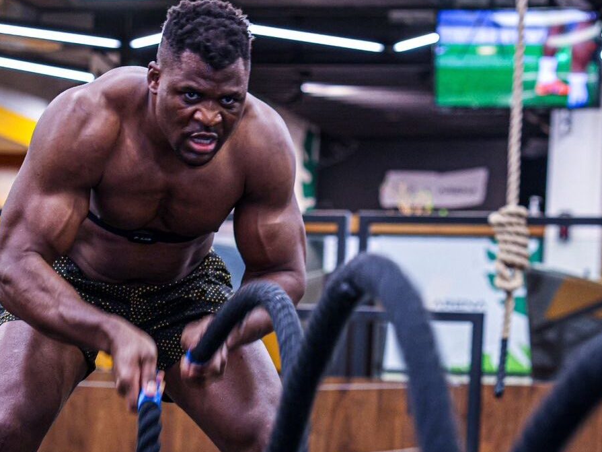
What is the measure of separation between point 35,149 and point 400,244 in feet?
11.0

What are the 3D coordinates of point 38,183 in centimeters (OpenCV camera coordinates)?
(-53, -9, 227)

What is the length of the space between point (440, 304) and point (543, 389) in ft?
2.27

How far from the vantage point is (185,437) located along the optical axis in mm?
4950

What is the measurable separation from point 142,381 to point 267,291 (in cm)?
58

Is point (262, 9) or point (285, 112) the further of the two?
point (285, 112)

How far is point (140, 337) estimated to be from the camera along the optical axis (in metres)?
2.03

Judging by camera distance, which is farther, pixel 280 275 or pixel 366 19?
pixel 366 19

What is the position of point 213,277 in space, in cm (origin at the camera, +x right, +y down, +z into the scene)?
(-21, 13, 275)

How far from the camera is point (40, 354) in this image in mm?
2435

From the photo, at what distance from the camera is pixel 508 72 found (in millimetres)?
9362

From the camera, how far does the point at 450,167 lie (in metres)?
16.6

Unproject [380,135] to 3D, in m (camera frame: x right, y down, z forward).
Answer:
(1.19, -1.36, 17.03)

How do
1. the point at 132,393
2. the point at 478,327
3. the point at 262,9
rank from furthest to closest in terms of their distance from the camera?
the point at 262,9 > the point at 478,327 > the point at 132,393

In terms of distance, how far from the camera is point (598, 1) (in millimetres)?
8870

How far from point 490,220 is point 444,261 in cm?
187

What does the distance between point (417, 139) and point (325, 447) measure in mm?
12237

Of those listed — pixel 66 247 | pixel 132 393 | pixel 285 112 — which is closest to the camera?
pixel 132 393

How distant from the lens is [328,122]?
16064mm

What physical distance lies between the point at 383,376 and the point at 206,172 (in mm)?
2961

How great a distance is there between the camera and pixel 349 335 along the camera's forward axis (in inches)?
205

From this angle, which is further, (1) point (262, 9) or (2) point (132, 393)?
(1) point (262, 9)

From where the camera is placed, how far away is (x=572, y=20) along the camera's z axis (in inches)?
360
